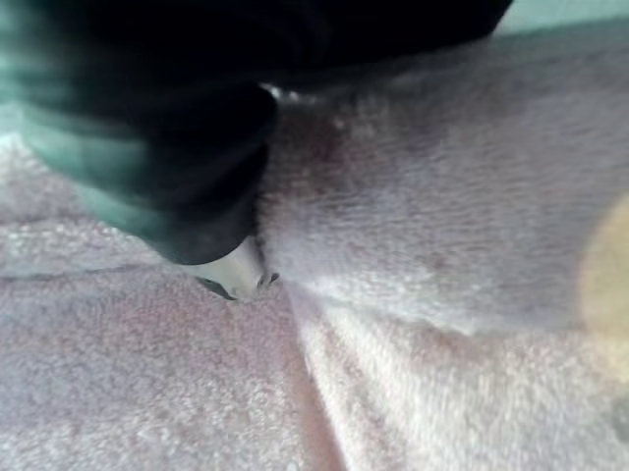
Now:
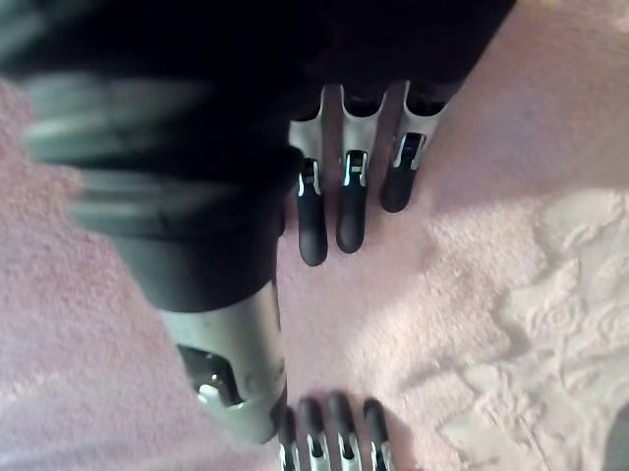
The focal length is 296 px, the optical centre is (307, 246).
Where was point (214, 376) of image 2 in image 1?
on the gripper
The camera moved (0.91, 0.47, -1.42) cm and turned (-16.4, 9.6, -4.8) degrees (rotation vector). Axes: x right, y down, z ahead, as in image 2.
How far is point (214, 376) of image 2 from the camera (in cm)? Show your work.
Match in image 1: it moves with the camera, so can't triangulate
Estimated depth ≈ 6.2 cm
